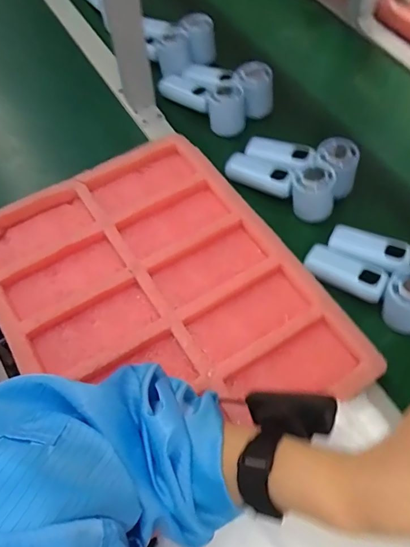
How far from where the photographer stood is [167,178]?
0.591 metres

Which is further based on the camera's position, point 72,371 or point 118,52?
point 118,52

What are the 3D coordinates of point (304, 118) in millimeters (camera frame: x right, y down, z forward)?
(172, -264, 764)

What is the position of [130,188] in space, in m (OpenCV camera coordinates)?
(-0.100, -0.112, 0.587)

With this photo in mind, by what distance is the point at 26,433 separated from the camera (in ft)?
0.829

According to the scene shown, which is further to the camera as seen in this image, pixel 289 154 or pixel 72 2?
pixel 72 2

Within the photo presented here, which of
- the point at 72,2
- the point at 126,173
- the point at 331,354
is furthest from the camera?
the point at 72,2

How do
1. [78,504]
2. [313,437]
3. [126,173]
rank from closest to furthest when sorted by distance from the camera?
[78,504]
[313,437]
[126,173]

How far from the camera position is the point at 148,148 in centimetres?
61.2

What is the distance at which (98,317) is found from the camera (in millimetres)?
494

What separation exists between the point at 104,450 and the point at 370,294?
0.357 meters

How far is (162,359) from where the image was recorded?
0.468m

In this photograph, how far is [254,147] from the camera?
24.35 inches

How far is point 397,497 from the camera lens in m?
0.219

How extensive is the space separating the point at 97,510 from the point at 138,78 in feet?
1.880

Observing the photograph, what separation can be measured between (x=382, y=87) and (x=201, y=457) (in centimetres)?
67.7

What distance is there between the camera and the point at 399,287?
46.8 centimetres

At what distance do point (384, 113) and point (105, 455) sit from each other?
665 millimetres

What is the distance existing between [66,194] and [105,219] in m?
0.071

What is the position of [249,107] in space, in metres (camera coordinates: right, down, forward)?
(0.065, -0.241, 0.652)

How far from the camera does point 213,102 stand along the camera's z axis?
628 millimetres

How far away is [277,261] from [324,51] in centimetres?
48.4

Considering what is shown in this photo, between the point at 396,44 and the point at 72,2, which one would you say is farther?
the point at 72,2
